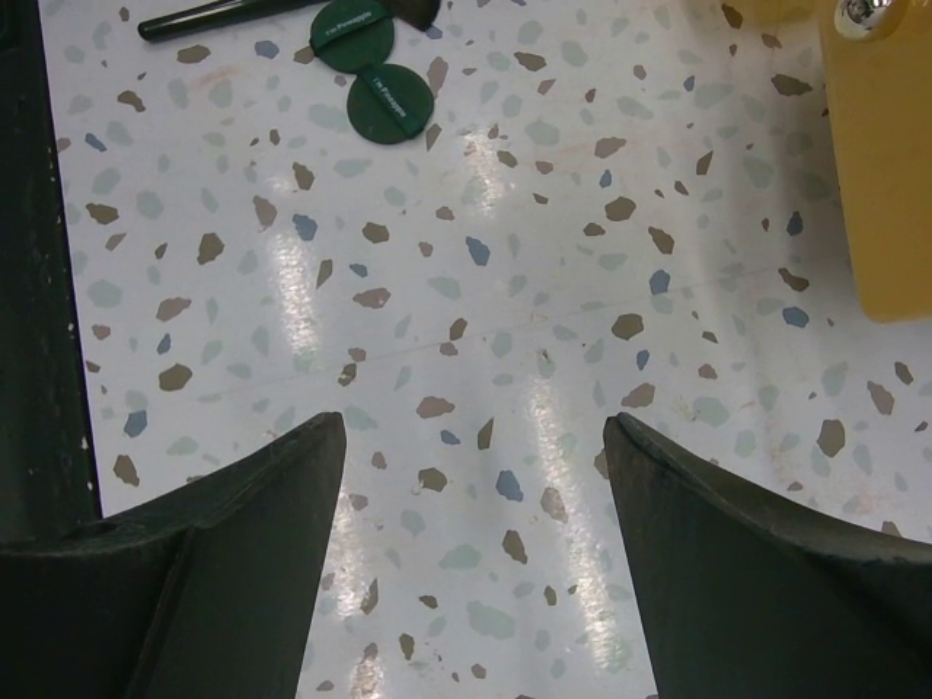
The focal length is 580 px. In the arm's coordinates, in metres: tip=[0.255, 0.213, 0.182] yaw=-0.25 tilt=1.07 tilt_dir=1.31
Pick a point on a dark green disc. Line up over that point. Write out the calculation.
Dark green disc: at (354, 29)
Going straight down, the gripper lands at: (469, 451)
Gap right in the picture ≈ -0.072 m
Gap up in the picture ≈ 0.253 m
Picture right, in the arm's axes = (cos(yaw), sin(yaw)) = (cos(-0.25), sin(-0.25)) = (0.969, -0.247)
Picture up, in the arm's axes = (-sin(yaw), cos(yaw)) = (0.247, 0.969)
Move = gap right · picture right + gap up · picture up = -0.072 · (0.969, -0.247) + 0.253 · (0.247, 0.969) = (-0.007, 0.263) m
Target = tip + move = (0.255, 0.213) + (-0.007, 0.263) = (0.248, 0.476) m
Distance to move = √((-0.007)² + 0.263²) = 0.263 m
Lined up to begin with (within 0.02 m)? 0.263 ≥ 0.02, so no
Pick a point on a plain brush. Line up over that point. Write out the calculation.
Plain brush: at (153, 29)
Going straight down, the gripper lands at: (469, 451)
Gap right in the picture ≈ -0.195 m
Gap up in the picture ≈ 0.253 m
Picture right, in the arm's axes = (cos(yaw), sin(yaw)) = (cos(-0.25), sin(-0.25)) = (0.969, -0.247)
Picture up, in the arm's axes = (-sin(yaw), cos(yaw)) = (0.247, 0.969)
Move = gap right · picture right + gap up · picture up = -0.195 · (0.969, -0.247) + 0.253 · (0.247, 0.969) = (-0.126, 0.293) m
Target = tip + move = (0.255, 0.213) + (-0.126, 0.293) = (0.129, 0.506) m
Distance to move = √((-0.126)² + 0.293²) = 0.319 m
Lined up to begin with (within 0.02 m)? 0.319 ≥ 0.02, so no
